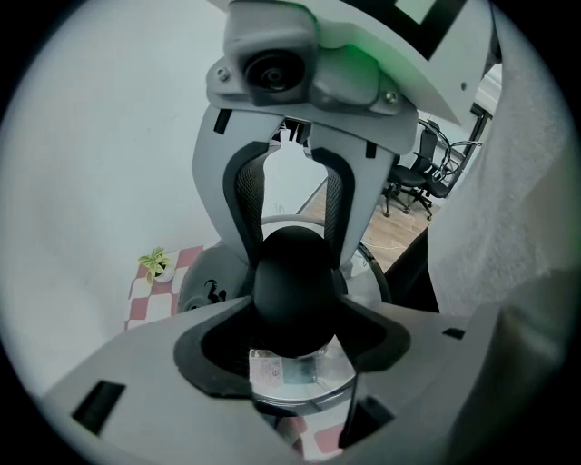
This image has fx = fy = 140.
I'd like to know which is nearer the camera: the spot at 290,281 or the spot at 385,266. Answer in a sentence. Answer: Of the spot at 290,281 and the spot at 385,266, the lower depth value goes to the spot at 290,281.
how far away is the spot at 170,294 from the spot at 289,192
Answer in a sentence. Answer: The straight-line distance between the spot at 289,192 and the spot at 170,294 is 95.7 cm.
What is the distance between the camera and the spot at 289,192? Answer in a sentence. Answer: Seen from the camera, the spot at 289,192 lies at a depth of 104.5 cm.
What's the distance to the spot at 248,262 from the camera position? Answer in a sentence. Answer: Seen from the camera, the spot at 248,262 lies at a depth of 10.3 cm.
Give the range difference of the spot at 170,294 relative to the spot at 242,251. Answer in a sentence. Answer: Taking the spot at 242,251 as the reference, the spot at 170,294 is farther away by 16.2 cm.
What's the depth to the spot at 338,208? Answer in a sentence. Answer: In camera coordinates, the spot at 338,208 has a depth of 7.9 cm.
